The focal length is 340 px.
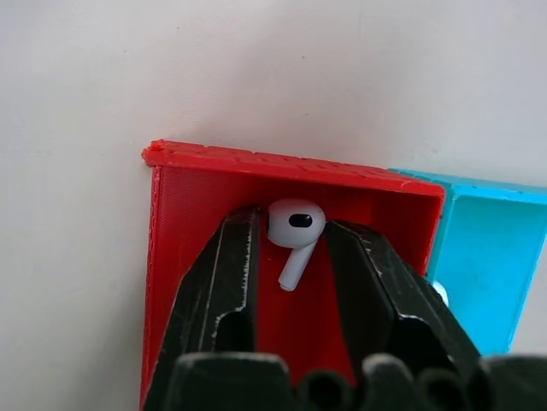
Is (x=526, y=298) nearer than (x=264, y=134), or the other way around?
(x=264, y=134)

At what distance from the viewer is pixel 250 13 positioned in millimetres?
96

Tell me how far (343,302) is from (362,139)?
55mm

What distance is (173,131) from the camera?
0.321 ft

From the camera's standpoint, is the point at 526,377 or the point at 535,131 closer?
the point at 526,377

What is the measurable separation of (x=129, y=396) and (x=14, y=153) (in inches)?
3.30

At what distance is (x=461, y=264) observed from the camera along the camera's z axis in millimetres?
124

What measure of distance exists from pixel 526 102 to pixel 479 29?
1.28 inches

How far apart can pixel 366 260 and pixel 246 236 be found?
27mm

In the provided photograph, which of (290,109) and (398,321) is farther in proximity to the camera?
(290,109)

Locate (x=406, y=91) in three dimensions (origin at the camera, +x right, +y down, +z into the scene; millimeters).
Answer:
(45, -37, 110)

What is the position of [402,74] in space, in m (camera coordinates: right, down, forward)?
(0.044, -0.042, 0.109)

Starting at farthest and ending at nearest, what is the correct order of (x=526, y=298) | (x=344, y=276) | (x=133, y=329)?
(x=526, y=298), (x=133, y=329), (x=344, y=276)

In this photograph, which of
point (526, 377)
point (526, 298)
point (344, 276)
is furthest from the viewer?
point (526, 298)

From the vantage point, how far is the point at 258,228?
90mm

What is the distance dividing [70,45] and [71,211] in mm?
45

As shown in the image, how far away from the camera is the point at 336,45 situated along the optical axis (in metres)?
0.103

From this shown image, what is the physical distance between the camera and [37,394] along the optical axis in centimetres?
10.6

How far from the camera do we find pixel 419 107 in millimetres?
112

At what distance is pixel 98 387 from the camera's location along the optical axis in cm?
10.9

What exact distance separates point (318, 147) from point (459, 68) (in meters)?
0.056

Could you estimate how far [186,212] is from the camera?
0.102 metres

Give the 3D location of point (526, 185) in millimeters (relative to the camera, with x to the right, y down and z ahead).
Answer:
(97, -7, 125)
